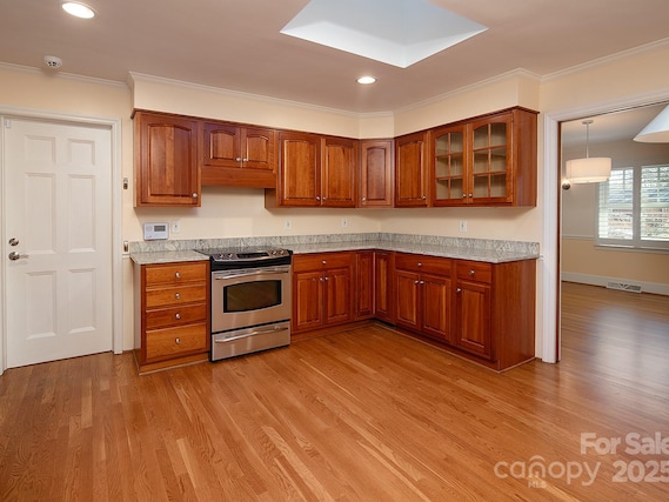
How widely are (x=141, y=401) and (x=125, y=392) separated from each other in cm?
24

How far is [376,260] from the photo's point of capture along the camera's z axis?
4477 millimetres

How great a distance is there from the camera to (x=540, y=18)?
2.47 meters

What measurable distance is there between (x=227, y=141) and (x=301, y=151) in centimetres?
81

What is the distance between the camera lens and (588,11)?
2.39 metres

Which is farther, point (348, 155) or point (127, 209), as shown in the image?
point (348, 155)

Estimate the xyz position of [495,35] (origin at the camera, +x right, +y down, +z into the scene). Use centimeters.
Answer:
(108, -145, 270)

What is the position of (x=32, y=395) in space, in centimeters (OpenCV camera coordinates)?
(-214, 102, 277)

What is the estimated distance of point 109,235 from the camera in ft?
11.8

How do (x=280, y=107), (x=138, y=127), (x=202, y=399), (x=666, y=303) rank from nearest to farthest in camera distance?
(x=202, y=399) < (x=138, y=127) < (x=280, y=107) < (x=666, y=303)

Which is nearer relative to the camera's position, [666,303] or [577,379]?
[577,379]

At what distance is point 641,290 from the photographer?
21.1 feet

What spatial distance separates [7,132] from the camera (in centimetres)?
316

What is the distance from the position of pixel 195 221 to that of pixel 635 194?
676cm

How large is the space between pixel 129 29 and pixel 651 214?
7370 mm

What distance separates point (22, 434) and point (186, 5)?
265cm

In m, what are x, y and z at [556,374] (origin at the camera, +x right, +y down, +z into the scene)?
(1.79, 0.99, 3.25)

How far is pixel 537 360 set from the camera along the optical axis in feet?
11.7

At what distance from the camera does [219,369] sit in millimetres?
3295

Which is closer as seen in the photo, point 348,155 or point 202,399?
point 202,399

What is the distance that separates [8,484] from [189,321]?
1.60m

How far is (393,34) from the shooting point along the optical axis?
3.16 metres

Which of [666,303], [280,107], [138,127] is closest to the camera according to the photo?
[138,127]
